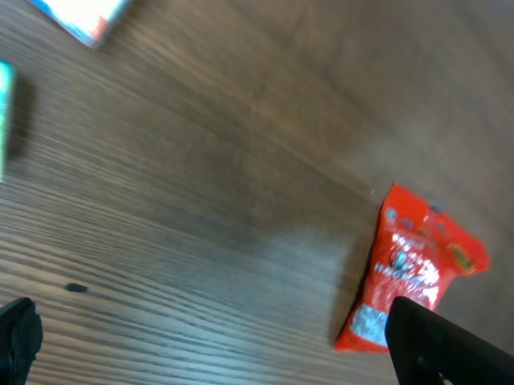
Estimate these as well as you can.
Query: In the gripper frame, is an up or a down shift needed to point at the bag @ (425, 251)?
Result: down
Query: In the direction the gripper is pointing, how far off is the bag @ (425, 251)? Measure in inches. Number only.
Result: 7.3
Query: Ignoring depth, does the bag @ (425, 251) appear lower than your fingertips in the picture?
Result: No
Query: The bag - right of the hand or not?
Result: Yes
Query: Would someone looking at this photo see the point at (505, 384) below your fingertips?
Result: Yes
